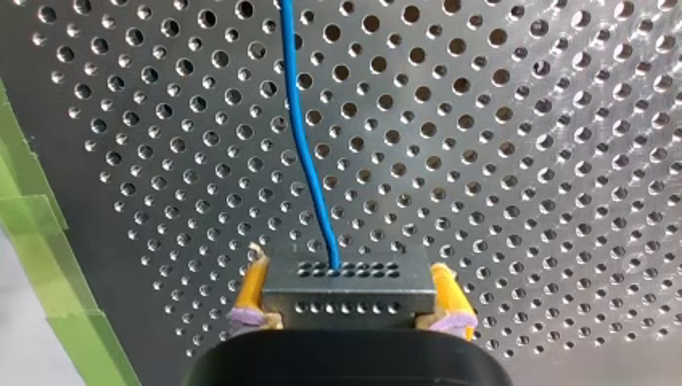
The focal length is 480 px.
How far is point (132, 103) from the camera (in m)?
0.27
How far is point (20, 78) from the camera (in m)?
0.26
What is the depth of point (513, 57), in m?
0.25
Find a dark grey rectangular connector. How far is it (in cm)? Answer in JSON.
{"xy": [370, 295], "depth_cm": 13.2}
